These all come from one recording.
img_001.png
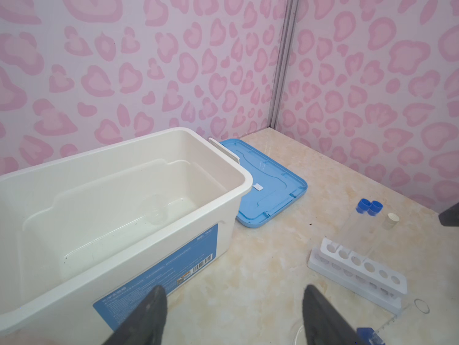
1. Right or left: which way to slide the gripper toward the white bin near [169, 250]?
left
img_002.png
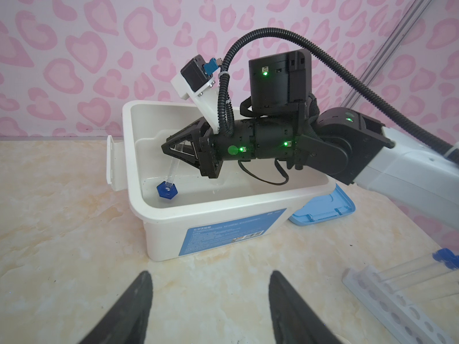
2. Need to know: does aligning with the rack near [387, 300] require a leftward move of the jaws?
no
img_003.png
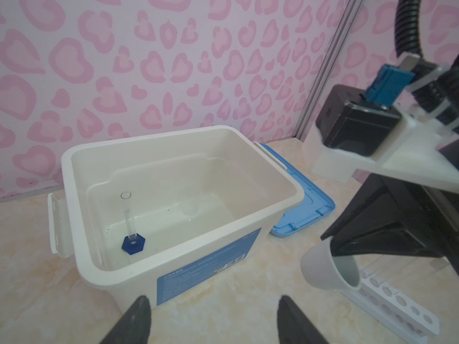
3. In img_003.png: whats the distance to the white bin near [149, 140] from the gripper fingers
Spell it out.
three hundred thirty-three millimetres
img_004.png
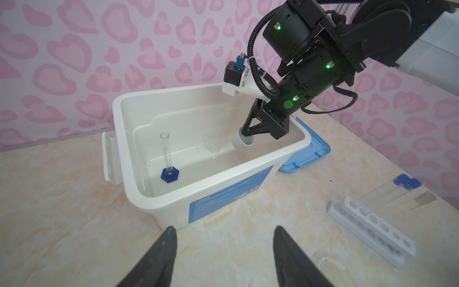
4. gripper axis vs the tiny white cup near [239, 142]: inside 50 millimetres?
no
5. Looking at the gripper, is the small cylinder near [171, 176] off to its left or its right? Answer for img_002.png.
left
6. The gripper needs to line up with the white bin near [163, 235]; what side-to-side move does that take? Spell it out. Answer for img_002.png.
left: fifty-seven millimetres
